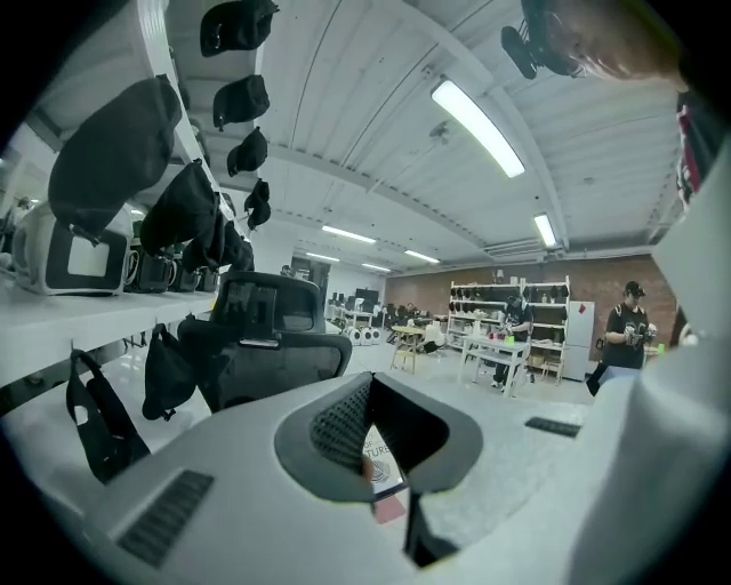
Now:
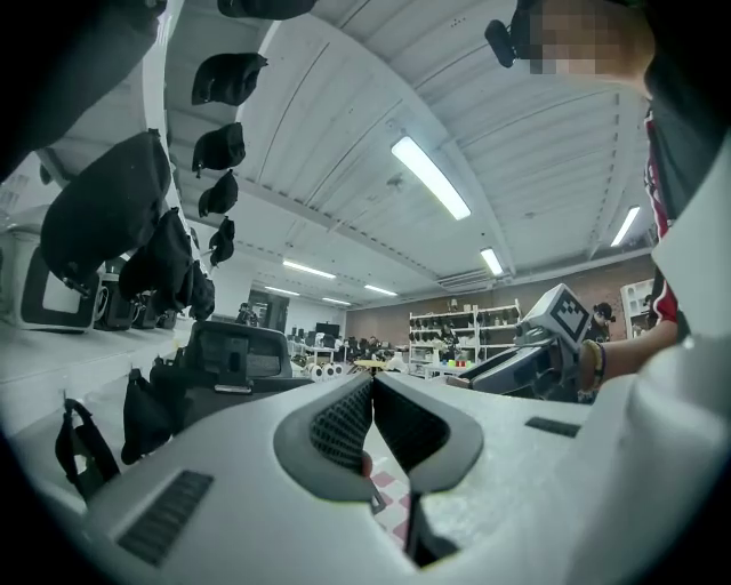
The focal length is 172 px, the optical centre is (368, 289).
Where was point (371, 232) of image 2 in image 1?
[413, 192]
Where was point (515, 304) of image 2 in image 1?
[566, 281]
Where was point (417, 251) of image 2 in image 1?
[463, 214]
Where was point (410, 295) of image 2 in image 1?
[453, 263]
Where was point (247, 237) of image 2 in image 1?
[285, 204]
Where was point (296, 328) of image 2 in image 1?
[336, 293]
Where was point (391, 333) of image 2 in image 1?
[430, 301]
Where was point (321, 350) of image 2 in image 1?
[360, 314]
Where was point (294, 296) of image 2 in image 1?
[334, 262]
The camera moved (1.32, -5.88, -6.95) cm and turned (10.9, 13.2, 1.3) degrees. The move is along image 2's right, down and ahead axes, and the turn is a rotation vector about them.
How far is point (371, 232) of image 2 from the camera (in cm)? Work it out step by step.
In image 1: (413, 192)
Lens distortion: too large to triangulate
Depth ≈ 285.7 cm
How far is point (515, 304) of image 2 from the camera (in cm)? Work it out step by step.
In image 1: (566, 281)
Lens distortion: too large to triangulate
Depth ≈ 313.0 cm
